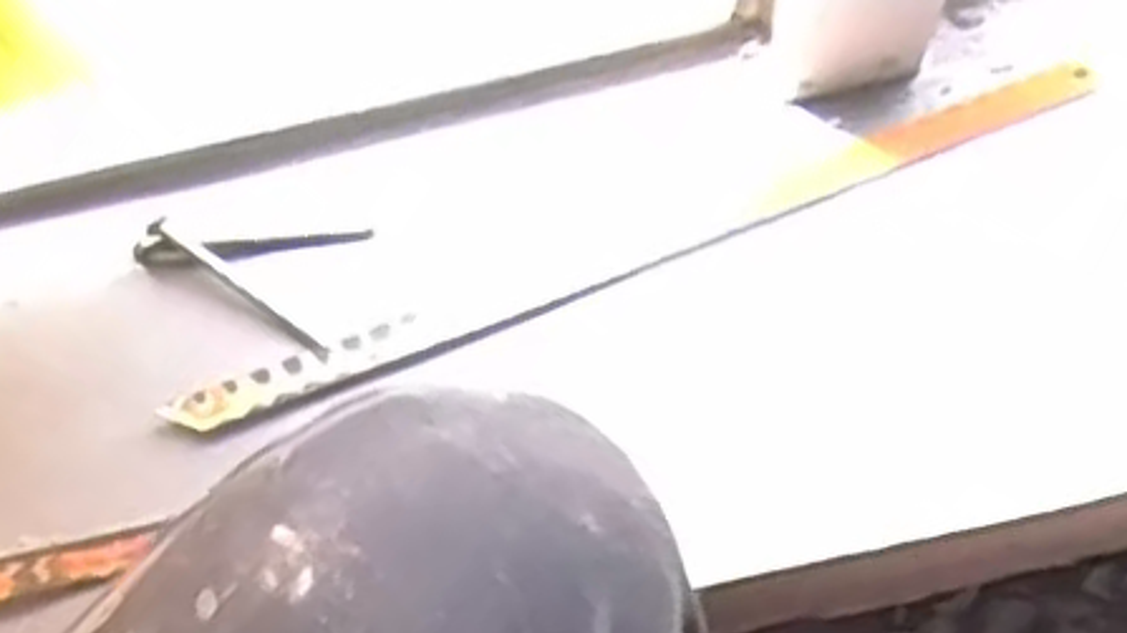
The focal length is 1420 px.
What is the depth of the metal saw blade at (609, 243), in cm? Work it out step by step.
Edge pixels: (166, 420), (1081, 60)
Actual size ≈ 28.9 cm
Size in pixels = √((1081 - 166)² + (420 - 60)²) = 983 px
Depth = focal length · actual size / size in pixels = 1420 · 28.9 / 983 = 41.7 cm
